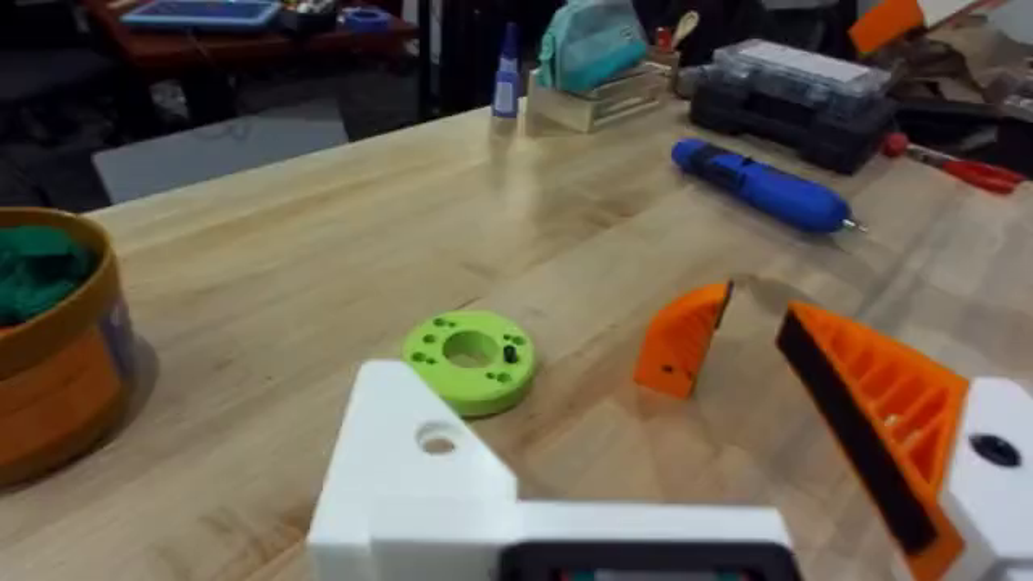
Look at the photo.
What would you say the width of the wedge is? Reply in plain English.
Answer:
To grasp the wedge, the gripper must open about 39 mm.
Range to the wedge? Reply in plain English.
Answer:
Measured from the camera, the wedge is 380 mm away.
